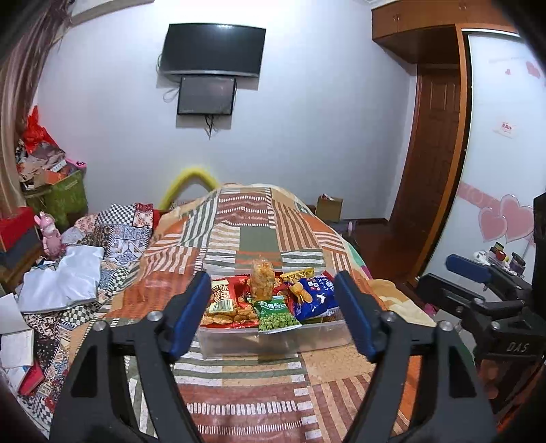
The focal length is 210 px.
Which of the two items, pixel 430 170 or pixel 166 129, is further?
pixel 430 170

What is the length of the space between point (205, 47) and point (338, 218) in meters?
1.663

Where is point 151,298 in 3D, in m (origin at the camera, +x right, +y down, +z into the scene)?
(-0.262, 0.167, 0.370)

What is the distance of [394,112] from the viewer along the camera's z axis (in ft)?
5.644

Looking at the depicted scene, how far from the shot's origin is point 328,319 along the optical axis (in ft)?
0.978

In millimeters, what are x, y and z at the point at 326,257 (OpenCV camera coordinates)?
(147, 105, 569)

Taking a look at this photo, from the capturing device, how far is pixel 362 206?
2136mm

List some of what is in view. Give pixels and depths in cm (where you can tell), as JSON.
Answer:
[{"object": "red pack", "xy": [226, 302], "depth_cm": 26.6}, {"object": "bedspread", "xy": [260, 391], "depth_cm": 21.4}, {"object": "pink toy", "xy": [51, 235]}, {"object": "green pea pack", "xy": [277, 317], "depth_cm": 25.7}, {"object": "blue chip bag", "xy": [315, 299], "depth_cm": 29.4}, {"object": "clear plastic box", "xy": [273, 344]}]

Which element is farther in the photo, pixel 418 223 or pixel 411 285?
pixel 418 223

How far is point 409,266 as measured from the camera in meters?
1.609

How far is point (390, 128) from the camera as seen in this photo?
1.792 meters

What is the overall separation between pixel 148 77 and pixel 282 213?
4.587 ft

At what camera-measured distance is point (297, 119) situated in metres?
1.524

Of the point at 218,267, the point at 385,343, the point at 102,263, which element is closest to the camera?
the point at 385,343

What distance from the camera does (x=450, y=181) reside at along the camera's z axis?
3.072 ft

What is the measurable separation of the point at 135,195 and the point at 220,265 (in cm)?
136.8

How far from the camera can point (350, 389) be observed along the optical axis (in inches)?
8.35

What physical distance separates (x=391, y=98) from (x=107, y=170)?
268.3 centimetres
